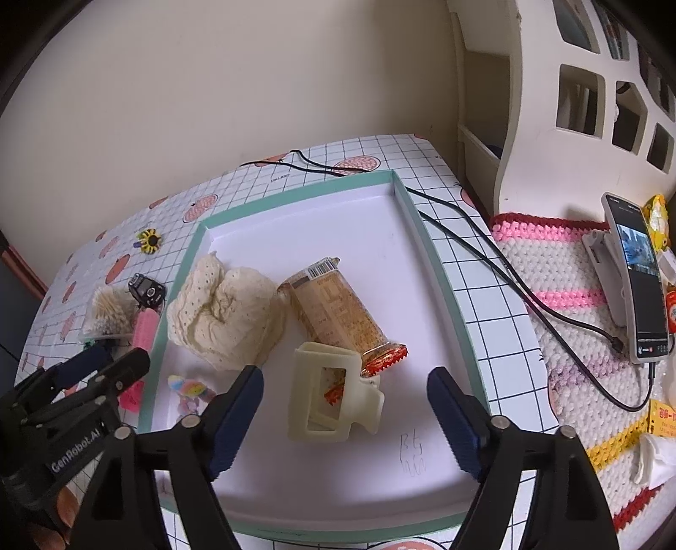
**Question:** Depth-wise, how much farther is the spot at pixel (374,231) than the spot at pixel (509,391)? Report lengths in m.
**Answer:** 0.100 m

**Question:** Along the viewing direction, how far away is the spot at pixel (141,383)? Report lengths in m.
**Answer:** 0.169 m

**Question:** What distance separates the spot at pixel (412,100) from the camera? Report lengths in m.
**Answer:** 0.356 m

**Question:** Not the pixel distance, the real one: how far is the spot at pixel (412,100) from the spot at pixel (509,391)? Report lengths in m.
**Answer:** 0.469 m

**Question:** what depth is the spot at pixel (325,254) at
Report lengths in m.
**Answer:** 0.230 m

**Question:** How far are the spot at pixel (154,318) and the spot at pixel (122,299) from each other? Report lengths in m.
**Answer:** 0.082 m

